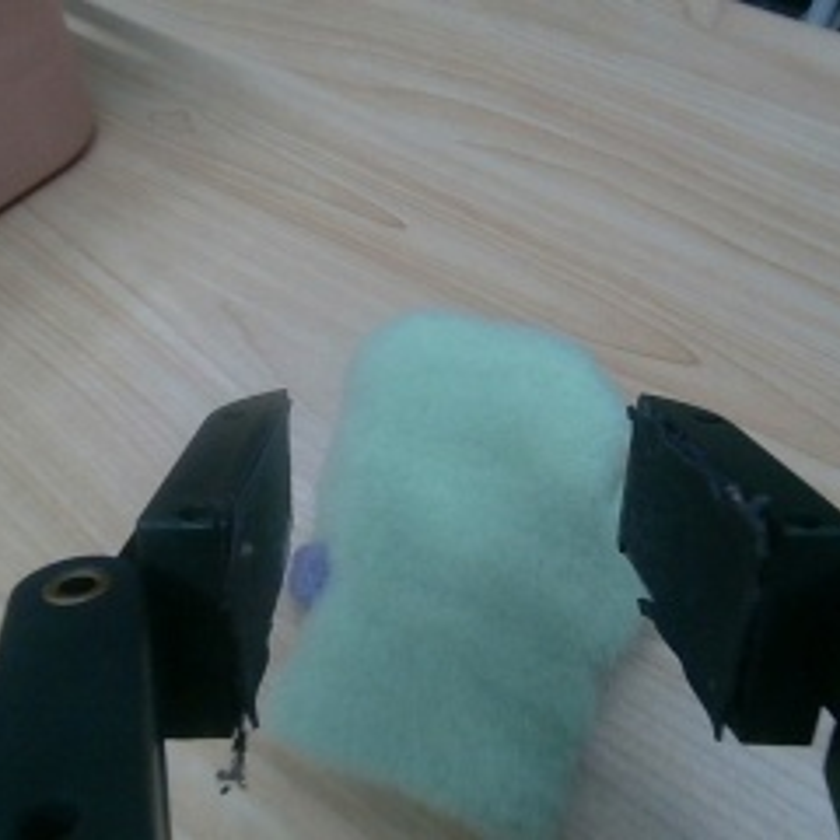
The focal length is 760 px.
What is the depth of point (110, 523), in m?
0.187
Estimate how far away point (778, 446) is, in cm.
19.5
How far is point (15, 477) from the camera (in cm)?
19.5
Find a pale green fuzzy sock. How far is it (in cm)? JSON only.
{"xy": [474, 614], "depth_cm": 15.2}
